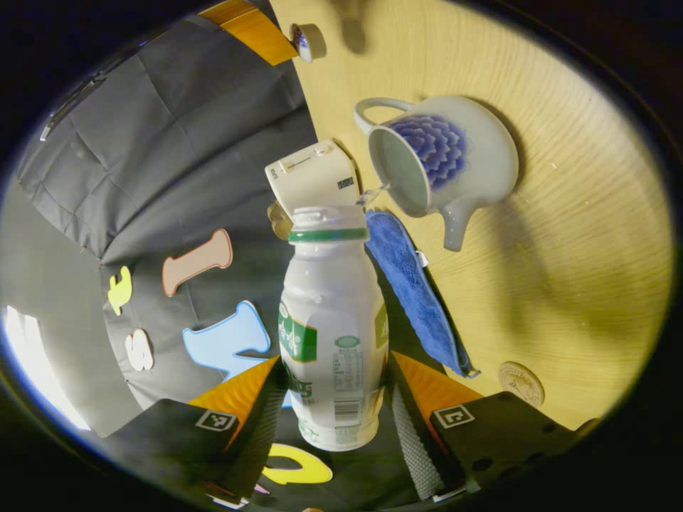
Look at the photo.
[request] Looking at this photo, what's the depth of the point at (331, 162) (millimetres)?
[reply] 376 millimetres
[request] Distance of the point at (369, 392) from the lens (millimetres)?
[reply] 97 millimetres
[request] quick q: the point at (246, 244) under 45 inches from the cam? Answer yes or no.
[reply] yes
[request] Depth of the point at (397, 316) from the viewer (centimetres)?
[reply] 51.5 centimetres
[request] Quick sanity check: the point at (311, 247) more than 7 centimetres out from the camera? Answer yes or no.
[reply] yes
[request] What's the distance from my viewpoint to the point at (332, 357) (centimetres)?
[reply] 9.2 centimetres
